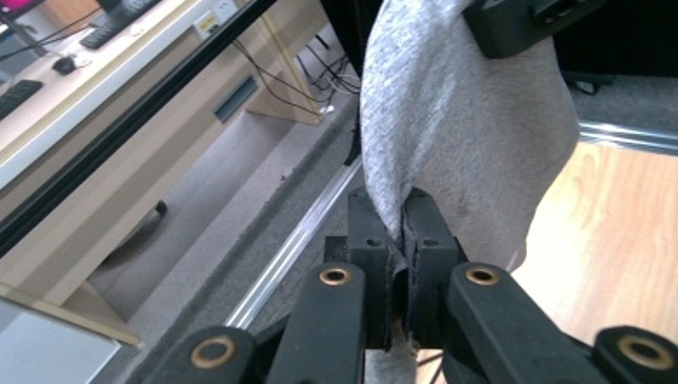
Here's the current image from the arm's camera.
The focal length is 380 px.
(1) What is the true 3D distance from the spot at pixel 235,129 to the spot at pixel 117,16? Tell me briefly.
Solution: Just about 0.76 m.
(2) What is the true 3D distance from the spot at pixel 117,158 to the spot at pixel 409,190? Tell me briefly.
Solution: Just about 1.25 m.
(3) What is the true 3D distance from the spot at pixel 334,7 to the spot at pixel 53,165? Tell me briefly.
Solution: Just about 0.98 m.
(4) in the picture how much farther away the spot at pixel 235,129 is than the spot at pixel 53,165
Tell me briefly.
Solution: 0.94 m.
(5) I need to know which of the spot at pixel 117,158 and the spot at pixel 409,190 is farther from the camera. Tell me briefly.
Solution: The spot at pixel 117,158.
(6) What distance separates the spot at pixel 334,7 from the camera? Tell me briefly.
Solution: It's roughly 1.31 m from the lens.
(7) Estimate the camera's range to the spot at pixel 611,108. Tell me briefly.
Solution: It's roughly 1.21 m from the lens.
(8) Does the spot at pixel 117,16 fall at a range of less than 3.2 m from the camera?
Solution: yes
